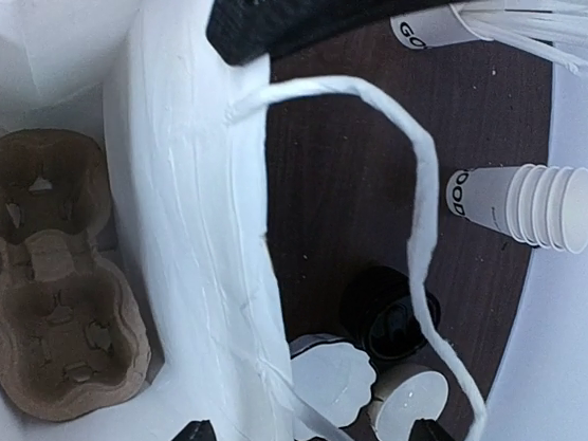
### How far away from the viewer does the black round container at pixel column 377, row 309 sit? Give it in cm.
Estimated at 33.0 centimetres.

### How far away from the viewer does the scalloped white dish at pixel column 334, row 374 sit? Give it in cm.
Estimated at 41.5 centimetres.

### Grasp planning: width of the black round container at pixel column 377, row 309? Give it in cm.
It's about 7.4 centimetres across.

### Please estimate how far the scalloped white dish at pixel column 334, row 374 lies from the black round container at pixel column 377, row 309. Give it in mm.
I get 131 millimetres.

